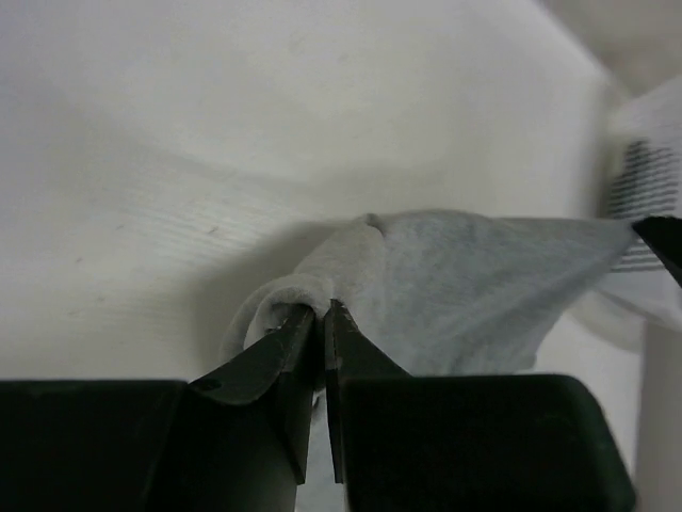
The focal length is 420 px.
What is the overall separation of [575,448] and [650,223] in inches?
12.76

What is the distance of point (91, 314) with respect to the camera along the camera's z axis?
0.233m

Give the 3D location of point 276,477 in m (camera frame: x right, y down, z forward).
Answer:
(-0.010, 0.038, 0.073)

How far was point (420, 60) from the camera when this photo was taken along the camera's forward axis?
379 mm

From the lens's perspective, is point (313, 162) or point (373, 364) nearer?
point (373, 364)

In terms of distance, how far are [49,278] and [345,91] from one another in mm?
245

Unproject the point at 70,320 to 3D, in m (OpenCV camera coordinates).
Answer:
(-0.145, 0.032, 0.227)

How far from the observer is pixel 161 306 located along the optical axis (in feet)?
0.833

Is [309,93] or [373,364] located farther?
[309,93]

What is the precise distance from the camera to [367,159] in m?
0.344

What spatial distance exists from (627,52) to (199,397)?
751 millimetres

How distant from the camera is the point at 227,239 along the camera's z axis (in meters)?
0.277

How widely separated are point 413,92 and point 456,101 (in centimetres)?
5.8

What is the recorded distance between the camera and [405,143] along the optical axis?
0.368m

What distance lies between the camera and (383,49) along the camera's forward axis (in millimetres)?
355

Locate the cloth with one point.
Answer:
(458,288)

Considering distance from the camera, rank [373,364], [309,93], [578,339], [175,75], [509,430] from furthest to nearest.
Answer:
[578,339] > [309,93] > [175,75] > [373,364] > [509,430]

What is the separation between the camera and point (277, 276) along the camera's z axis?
0.297 m
